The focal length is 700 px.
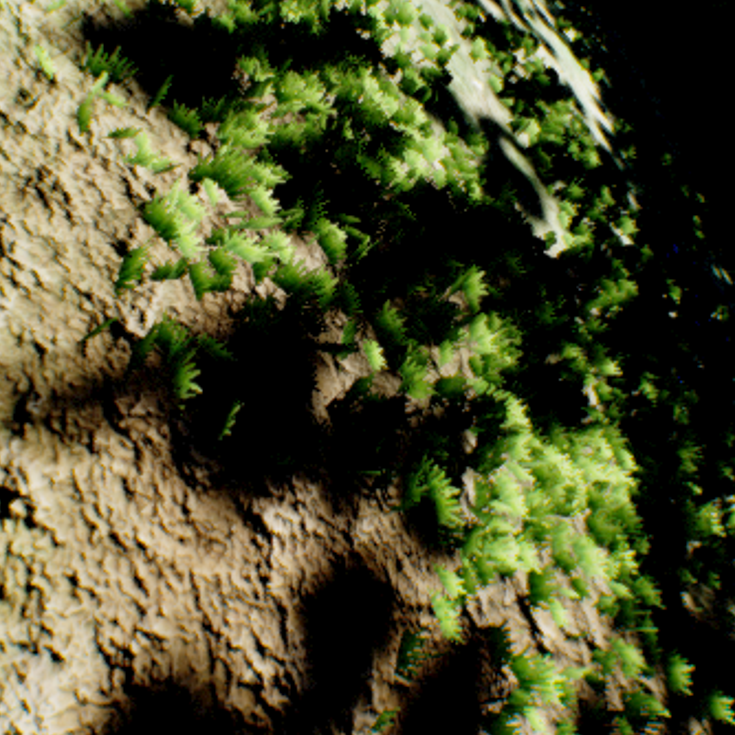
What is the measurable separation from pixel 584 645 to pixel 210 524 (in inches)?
52.1

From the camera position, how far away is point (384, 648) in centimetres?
166

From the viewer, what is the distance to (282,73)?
2062 mm

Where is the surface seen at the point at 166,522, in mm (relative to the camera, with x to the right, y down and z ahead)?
(-370, 272, 1349)

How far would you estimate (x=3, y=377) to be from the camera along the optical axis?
119cm

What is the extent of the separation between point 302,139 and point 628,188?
12.8 feet

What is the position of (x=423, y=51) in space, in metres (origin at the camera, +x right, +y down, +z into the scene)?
(0.25, -1.43, 2.99)

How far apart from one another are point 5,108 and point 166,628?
106cm

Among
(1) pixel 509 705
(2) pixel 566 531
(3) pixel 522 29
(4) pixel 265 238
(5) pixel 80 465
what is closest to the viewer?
(5) pixel 80 465

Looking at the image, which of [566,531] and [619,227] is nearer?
[566,531]

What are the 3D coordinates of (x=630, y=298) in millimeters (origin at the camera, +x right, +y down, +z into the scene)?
(1366, -382, 3698)

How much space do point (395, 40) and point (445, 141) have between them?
22.2 inches

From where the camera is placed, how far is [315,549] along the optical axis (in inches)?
63.2

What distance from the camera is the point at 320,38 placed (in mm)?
2326

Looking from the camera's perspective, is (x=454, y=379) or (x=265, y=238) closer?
(x=265, y=238)

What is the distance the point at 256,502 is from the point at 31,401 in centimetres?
51

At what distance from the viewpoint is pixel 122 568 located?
1.25 meters

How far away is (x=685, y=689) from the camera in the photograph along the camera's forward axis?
242 centimetres

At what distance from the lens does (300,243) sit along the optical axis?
6.29 ft

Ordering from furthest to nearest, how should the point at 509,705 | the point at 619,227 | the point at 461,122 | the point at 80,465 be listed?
the point at 619,227
the point at 461,122
the point at 509,705
the point at 80,465

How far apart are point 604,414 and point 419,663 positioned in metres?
1.54

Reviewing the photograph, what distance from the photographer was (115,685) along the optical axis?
119 centimetres

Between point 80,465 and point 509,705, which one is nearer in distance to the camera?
point 80,465
